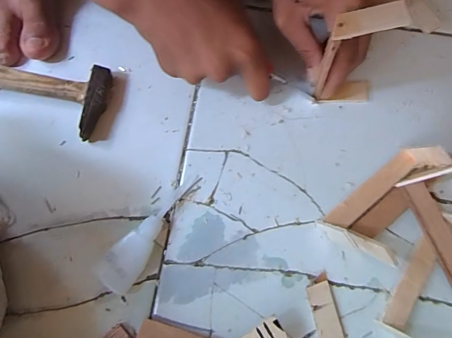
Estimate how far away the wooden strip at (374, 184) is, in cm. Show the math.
Endpoints: (332, 224), (410, 156)
Actual size ≈ 8.9 cm
Size in the image = √((410 − 332)² + (224 − 156)²) = 103 px
Focal length ≈ 370 px
Depth = focal length × actual size ÷ size in the image = 370 × 8.9 ÷ 103 = 32.0 cm
